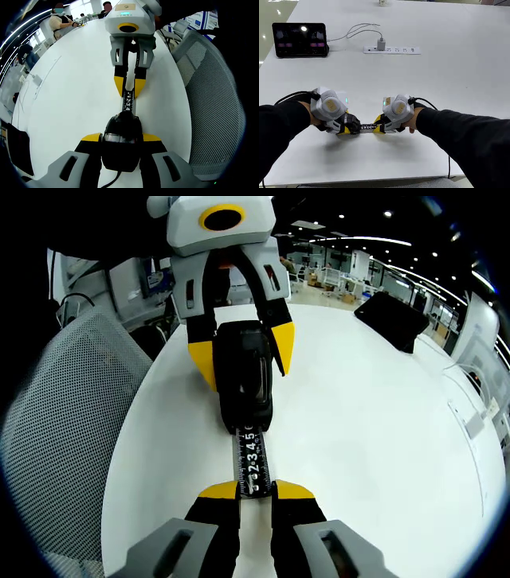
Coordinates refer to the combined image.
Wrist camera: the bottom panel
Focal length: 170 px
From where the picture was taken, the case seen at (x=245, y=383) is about 13 cm away.
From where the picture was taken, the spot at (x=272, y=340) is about 14 cm away.
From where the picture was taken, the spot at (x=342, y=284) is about 302 cm away.
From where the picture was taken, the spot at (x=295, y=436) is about 16 cm away.
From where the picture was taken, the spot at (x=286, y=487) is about 9 cm away.
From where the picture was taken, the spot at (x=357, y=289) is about 278 cm away.
